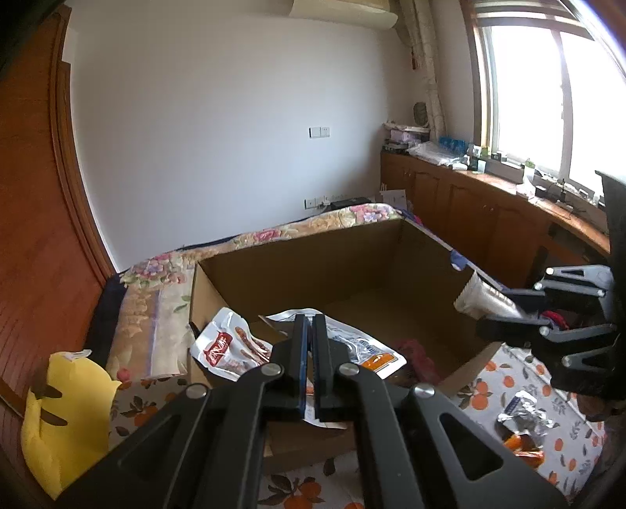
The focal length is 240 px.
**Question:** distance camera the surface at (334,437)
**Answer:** Estimated at 4.2 inches.

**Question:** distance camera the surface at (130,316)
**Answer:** Estimated at 24.5 inches.

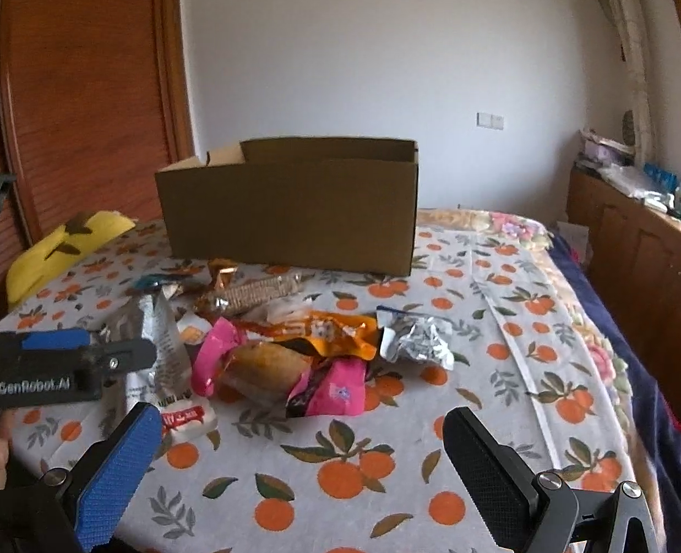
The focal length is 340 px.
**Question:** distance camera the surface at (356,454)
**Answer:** Estimated at 6.9 inches.

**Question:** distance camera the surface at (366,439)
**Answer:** Estimated at 7.3 inches.

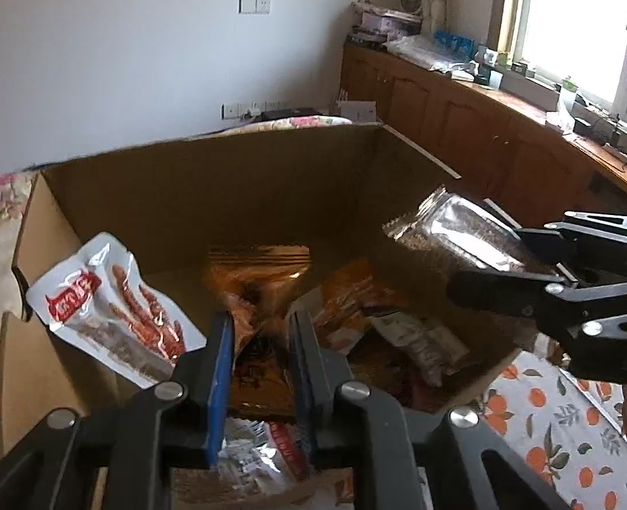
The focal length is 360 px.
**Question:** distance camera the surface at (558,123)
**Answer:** Estimated at 40.4 inches.

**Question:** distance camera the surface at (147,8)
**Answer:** Estimated at 48.3 inches.

